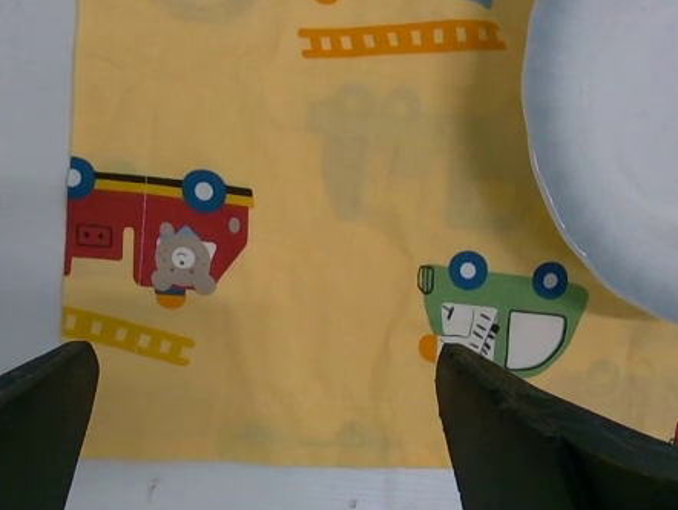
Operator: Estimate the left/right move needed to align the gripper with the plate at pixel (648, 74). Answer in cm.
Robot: Right: 17.1 centimetres
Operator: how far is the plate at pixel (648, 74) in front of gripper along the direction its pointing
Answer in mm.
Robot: 164 millimetres
